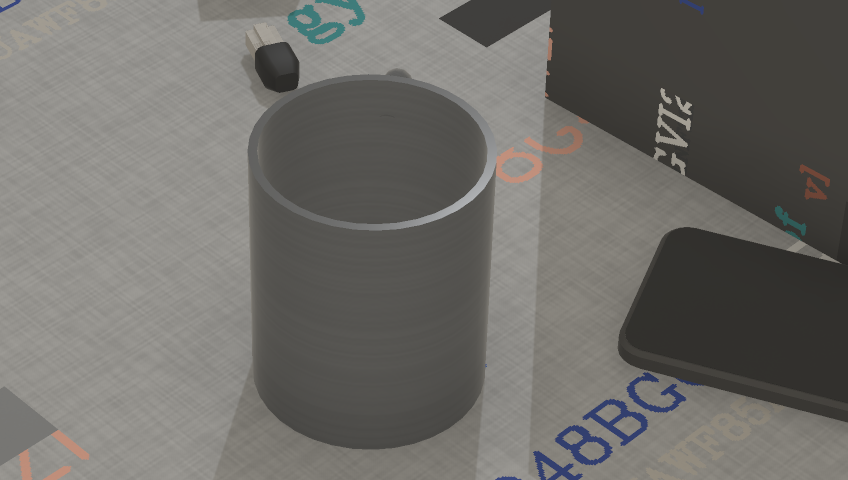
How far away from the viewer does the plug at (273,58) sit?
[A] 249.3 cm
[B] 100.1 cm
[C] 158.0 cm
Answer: B
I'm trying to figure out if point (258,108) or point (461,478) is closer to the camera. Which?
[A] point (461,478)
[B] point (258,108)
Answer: A
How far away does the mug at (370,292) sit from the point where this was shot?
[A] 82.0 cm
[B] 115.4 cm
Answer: A
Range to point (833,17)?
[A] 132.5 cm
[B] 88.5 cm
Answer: B
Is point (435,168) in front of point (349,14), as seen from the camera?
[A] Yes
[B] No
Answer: A
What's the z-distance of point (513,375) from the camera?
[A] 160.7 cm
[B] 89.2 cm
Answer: B
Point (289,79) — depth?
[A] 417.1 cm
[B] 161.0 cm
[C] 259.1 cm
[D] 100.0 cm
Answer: D
